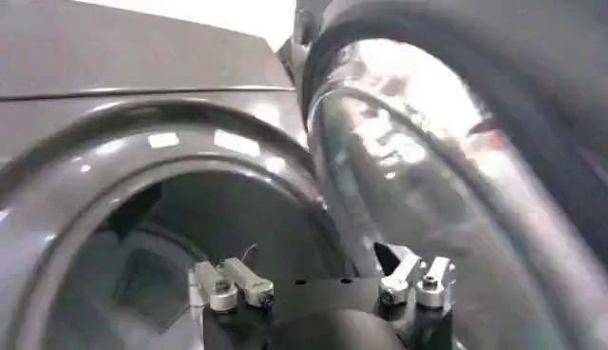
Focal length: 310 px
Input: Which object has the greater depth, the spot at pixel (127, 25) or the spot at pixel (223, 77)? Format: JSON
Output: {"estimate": "spot at pixel (223, 77)"}
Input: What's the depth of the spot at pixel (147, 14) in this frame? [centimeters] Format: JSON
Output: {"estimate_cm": 39.5}
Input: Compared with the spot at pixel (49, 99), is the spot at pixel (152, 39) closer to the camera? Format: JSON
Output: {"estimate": false}
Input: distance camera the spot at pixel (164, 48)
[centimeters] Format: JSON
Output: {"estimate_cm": 39.1}
